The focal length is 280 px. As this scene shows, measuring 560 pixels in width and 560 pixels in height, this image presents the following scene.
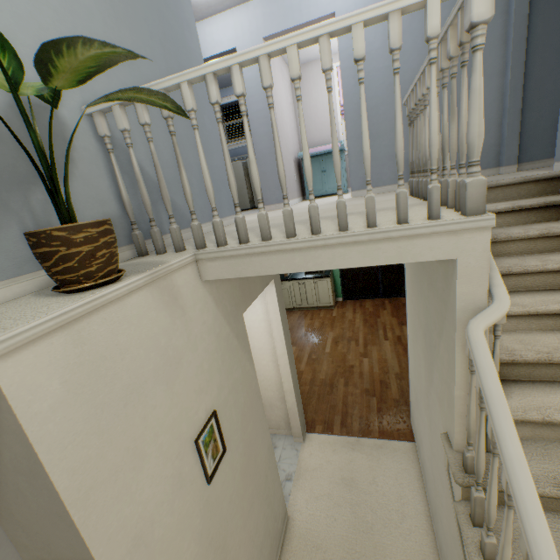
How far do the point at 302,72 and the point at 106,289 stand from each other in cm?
612

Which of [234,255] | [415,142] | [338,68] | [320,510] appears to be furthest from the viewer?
[338,68]

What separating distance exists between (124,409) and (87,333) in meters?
0.33

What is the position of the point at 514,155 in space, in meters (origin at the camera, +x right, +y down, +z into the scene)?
(2.65, -1.41, 3.16)

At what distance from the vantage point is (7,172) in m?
1.12

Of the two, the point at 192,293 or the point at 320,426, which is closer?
the point at 192,293

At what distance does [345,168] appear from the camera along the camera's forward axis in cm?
542

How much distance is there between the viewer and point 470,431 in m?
1.32

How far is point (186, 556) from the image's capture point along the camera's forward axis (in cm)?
129

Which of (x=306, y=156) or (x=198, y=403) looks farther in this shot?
(x=198, y=403)

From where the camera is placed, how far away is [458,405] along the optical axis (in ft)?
4.66

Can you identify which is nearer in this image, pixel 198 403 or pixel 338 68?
pixel 198 403

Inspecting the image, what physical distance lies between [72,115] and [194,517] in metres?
2.07

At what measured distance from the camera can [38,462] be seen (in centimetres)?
78

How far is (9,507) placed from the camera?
93 cm

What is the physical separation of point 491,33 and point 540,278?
285cm

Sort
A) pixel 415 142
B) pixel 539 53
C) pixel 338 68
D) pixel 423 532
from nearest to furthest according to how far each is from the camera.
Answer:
pixel 415 142 < pixel 423 532 < pixel 539 53 < pixel 338 68

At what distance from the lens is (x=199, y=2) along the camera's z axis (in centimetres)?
330

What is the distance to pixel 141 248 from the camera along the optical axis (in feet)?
5.41

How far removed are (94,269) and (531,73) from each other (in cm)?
447

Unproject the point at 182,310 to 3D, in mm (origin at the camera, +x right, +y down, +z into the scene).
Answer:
(-488, 151, 1399)

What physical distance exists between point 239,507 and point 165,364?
4.03ft

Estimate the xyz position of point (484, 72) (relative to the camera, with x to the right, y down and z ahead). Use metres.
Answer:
(2.26, -2.29, 3.09)
